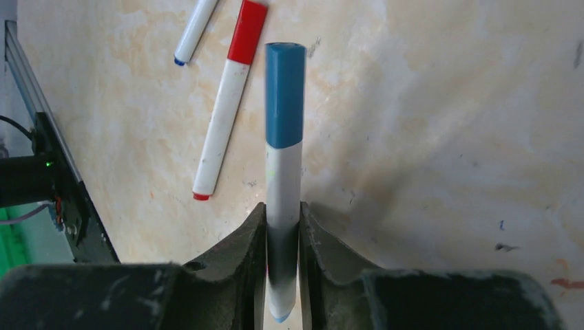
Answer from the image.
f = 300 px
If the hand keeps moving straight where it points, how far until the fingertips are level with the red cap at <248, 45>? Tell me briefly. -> The red cap at <248, 45> is 65 mm ahead.
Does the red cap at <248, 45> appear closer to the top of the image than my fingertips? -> Yes.
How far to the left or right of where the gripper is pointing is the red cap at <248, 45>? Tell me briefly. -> About 18 mm to the left, I think.
